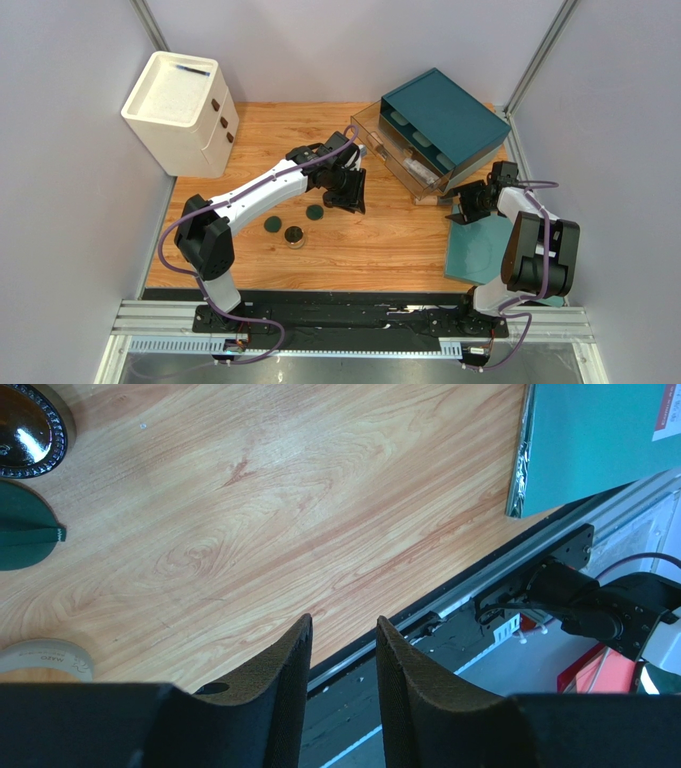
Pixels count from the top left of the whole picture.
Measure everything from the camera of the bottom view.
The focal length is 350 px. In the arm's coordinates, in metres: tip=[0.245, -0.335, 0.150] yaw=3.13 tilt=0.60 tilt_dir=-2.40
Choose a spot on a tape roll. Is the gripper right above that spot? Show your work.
Tape roll: pixel (40, 660)
Going straight down, the gripper lands at: (261, 527)
Offset right in the image: about -0.149 m
Offset up in the image: about -0.059 m
Image right, in the arm's axes = (cos(yaw), sin(yaw)) = (cos(3.13), sin(3.13)) = (-1.000, 0.012)
Image up, in the arm's axes = (-sin(yaw), cos(yaw)) = (-0.012, -1.000)
Move = offset right * image right + offset up * image up = -0.149 * (-1.000, 0.012) + (-0.059) * (-0.012, -1.000) = (0.150, 0.057) m
New position = tip + move = (0.245, -0.335) + (0.150, 0.057) = (0.395, -0.278) m
Distance to move = sqrt(0.150^2 + 0.057^2) = 0.160 m
Lined up (within 0.02 m)? 0.160 >= 0.02, so no
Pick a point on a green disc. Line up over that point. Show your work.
Green disc: pixel (24, 535)
Going straight down, the gripper lands at: (261, 527)
Offset right in the image: about -0.135 m
Offset up in the image: about 0.017 m, after correcting for the viewing angle (in raw pixels, the point is below the landing spot)
Image right, in the arm's axes = (cos(yaw), sin(yaw)) = (cos(3.13), sin(3.13)) = (-1.000, 0.012)
Image up, in the arm's axes = (-sin(yaw), cos(yaw)) = (-0.012, -1.000)
Move = offset right * image right + offset up * image up = -0.135 * (-1.000, 0.012) + 0.017 * (-0.012, -1.000) = (0.135, -0.019) m
New position = tip + move = (0.245, -0.335) + (0.135, -0.019) = (0.380, -0.354) m
Distance to move = sqrt(0.135^2 + (-0.019)^2) = 0.136 m
Already lined up (within 0.02 m)? 0.136 >= 0.02, so no
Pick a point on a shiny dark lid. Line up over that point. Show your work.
Shiny dark lid: pixel (24, 424)
Going straight down, the gripper lands at: (261, 527)
Offset right in the image: about -0.110 m
Offset up in the image: about 0.075 m
Image right, in the arm's axes = (cos(yaw), sin(yaw)) = (cos(3.13), sin(3.13)) = (-1.000, 0.012)
Image up, in the arm's axes = (-sin(yaw), cos(yaw)) = (-0.012, -1.000)
Move = offset right * image right + offset up * image up = -0.110 * (-1.000, 0.012) + 0.075 * (-0.012, -1.000) = (0.109, -0.076) m
New position = tip + move = (0.245, -0.335) + (0.109, -0.076) = (0.354, -0.411) m
Distance to move = sqrt(0.109^2 + (-0.076)^2) = 0.133 m
Already lined up (within 0.02 m)? 0.133 >= 0.02, so no
